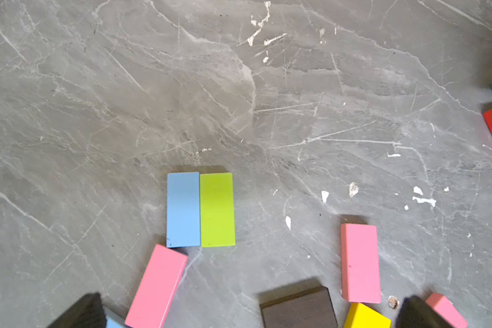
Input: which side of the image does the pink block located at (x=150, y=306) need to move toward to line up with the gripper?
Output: right
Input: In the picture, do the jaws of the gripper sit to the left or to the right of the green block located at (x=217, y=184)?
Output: right
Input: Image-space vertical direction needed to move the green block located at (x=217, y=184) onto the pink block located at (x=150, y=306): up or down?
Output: down
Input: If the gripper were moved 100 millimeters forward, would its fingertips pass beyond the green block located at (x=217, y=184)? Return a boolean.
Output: false
